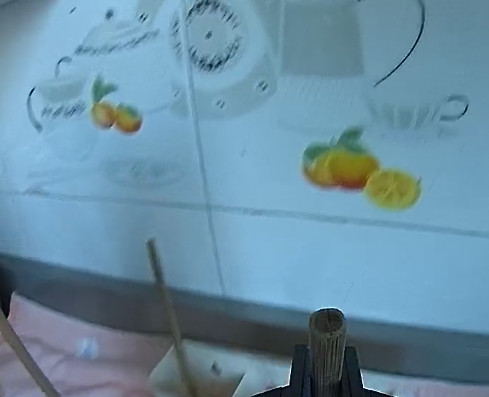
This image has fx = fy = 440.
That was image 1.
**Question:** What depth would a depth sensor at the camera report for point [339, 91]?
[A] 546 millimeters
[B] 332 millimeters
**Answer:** [B]

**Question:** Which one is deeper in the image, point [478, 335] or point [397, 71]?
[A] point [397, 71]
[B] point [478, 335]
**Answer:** [B]

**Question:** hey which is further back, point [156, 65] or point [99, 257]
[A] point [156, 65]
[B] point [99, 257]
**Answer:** [B]

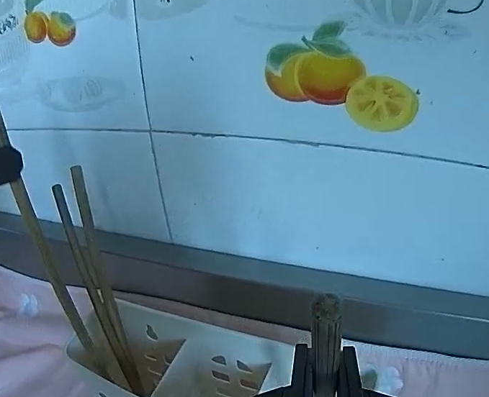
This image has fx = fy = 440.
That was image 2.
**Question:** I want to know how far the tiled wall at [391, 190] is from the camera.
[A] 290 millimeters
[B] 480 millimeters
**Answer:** [A]

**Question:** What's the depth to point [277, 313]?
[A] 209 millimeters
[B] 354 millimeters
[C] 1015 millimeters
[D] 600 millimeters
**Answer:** [B]

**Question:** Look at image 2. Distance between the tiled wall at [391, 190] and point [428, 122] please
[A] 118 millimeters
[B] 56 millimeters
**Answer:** [B]

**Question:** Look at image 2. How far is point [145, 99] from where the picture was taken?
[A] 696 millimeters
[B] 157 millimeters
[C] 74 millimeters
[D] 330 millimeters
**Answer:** [D]

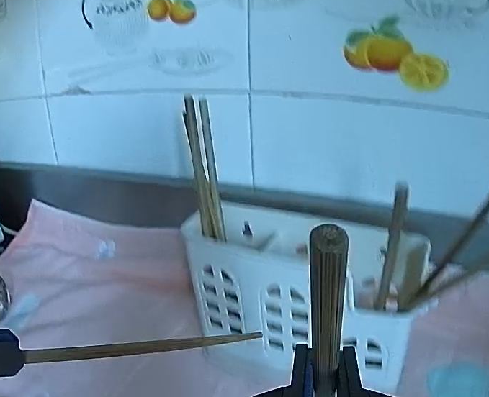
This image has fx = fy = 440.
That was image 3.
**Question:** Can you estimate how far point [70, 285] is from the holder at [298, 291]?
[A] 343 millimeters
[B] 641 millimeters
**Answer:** [A]

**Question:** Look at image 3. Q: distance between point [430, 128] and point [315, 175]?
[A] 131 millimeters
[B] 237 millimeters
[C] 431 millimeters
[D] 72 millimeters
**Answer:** [A]

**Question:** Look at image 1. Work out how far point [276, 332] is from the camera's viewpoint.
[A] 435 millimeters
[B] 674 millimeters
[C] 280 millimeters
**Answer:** [A]

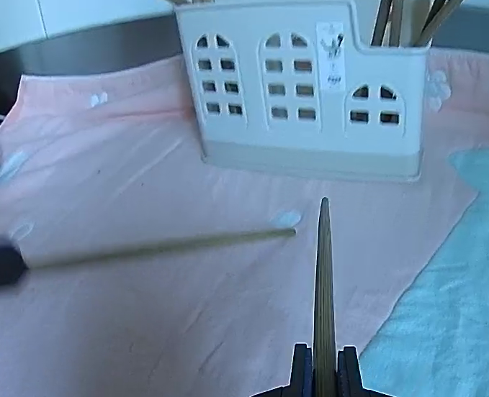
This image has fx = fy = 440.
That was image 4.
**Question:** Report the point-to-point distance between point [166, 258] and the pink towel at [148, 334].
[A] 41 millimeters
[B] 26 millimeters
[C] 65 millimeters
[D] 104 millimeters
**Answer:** [C]

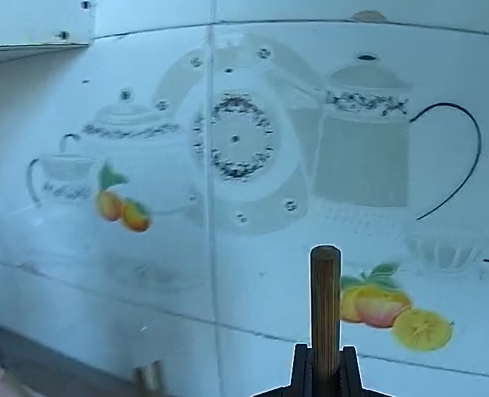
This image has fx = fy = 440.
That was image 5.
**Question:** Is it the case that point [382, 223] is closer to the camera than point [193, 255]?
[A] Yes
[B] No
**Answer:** [A]

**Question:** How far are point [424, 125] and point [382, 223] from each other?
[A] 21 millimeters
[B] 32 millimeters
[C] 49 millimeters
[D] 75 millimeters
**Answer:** [D]

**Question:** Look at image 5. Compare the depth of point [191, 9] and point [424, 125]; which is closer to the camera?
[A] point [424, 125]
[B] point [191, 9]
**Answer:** [A]

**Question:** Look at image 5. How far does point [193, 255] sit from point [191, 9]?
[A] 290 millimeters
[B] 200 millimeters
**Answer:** [B]

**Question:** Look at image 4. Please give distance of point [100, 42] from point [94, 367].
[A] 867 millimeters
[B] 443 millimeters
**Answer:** [B]

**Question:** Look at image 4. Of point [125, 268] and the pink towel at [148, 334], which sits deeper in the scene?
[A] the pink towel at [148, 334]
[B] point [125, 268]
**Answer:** [B]

